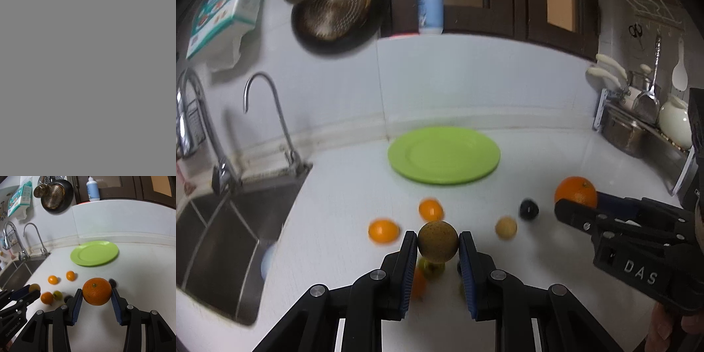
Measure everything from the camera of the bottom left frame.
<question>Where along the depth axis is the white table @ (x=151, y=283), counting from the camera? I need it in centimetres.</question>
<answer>It's about 22.1 centimetres away.</answer>
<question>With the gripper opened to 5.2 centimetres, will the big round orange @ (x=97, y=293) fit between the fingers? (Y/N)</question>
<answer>Y</answer>
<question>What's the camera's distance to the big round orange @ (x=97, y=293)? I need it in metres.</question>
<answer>I'd say 0.101 metres.</answer>
